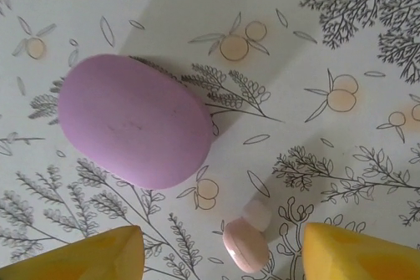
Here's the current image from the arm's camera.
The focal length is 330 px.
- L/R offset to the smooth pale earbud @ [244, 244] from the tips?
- 9 mm right, roughly.
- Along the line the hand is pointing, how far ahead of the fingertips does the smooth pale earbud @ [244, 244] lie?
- 23 mm or so.
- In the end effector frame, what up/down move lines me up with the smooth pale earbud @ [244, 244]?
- Just 26 mm down.
